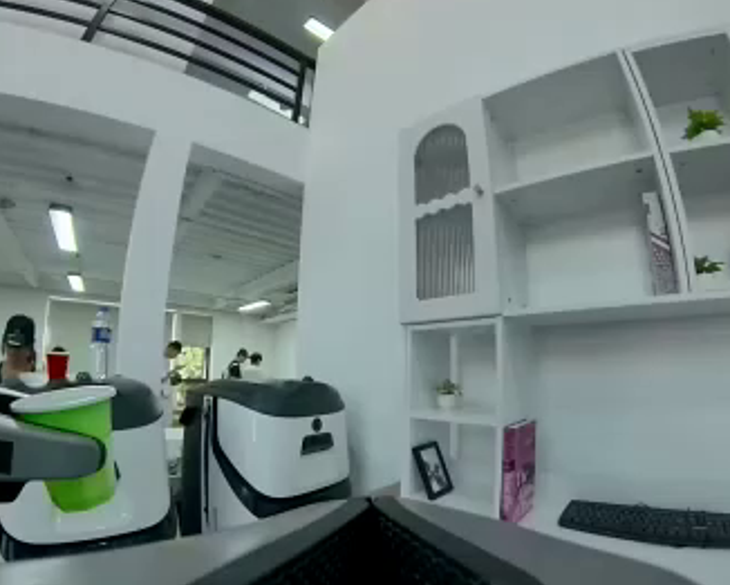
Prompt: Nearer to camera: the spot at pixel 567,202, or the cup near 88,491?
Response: cup near 88,491

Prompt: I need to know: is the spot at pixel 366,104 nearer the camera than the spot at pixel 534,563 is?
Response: No

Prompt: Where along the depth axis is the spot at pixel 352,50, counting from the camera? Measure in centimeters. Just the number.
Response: 203

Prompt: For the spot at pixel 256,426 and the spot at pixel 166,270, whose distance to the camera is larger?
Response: spot at pixel 166,270

